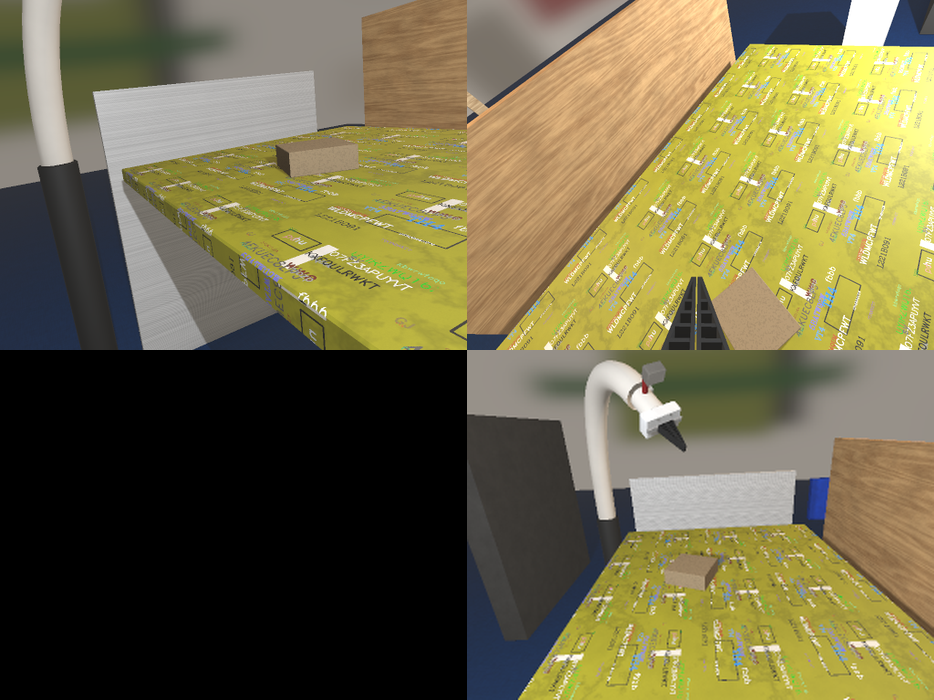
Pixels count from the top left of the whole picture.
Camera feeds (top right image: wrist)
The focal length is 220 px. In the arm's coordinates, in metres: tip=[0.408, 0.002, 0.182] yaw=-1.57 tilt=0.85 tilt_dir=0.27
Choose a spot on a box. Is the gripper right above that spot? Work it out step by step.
Box: pixel (754, 315)
Going straight down, the gripper lands at: (748, 319)
Gap right in the image: about 0.010 m
Gap up in the image: about 0.006 m
Image right, in the arm's axes = (cos(yaw), sin(yaw)) = (cos(-1.57), sin(-1.57)) = (0.001, -1.000)
Image up, in the arm's axes = (-sin(yaw), cos(yaw)) = (1.000, 0.001)
Move = gap right * image right + gap up * image up = 0.010 * (0.001, -1.000) + 0.006 * (1.000, 0.001) = (0.006, -0.010) m
Target = tip + move = (0.408, 0.002) + (0.006, -0.010) = (0.414, -0.008) m
Length of the move = sqrt(0.006^2 + (-0.010)^2) = 0.012 m
Lined up (within 0.02 m)? 0.012 < 0.02, so yes
